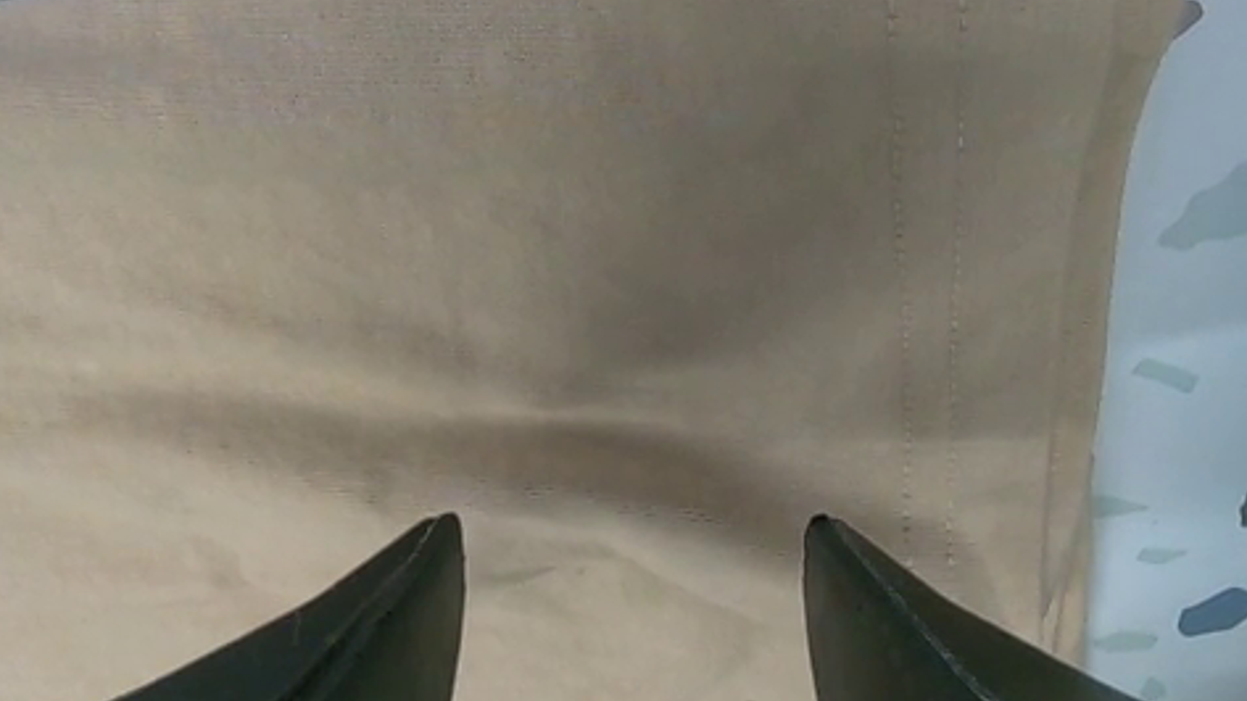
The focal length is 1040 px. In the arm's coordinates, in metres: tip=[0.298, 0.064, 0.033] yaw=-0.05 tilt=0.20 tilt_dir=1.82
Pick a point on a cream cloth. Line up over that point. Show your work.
Cream cloth: pixel (634, 222)
Where the gripper would land: (642, 425)
Offset right in the image ≈ -0.002 m
Offset up in the image ≈ 0.038 m
Image right, in the arm's axes = (cos(yaw), sin(yaw)) = (cos(-0.05), sin(-0.05)) = (0.999, -0.050)
Image up, in the arm's axes = (-sin(yaw), cos(yaw)) = (0.050, 0.999)
Move = offset right * image right + offset up * image up = -0.002 * (0.999, -0.050) + 0.038 * (0.050, 0.999) = (0.000, 0.038) m
New position = tip + move = (0.298, 0.064) + (0.000, 0.038) = (0.298, 0.102) m
Length of the move = sqrt(0.000^2 + 0.038^2) = 0.038 m
Lined up already (within 0.02 m)? 0.038 >= 0.02, so no
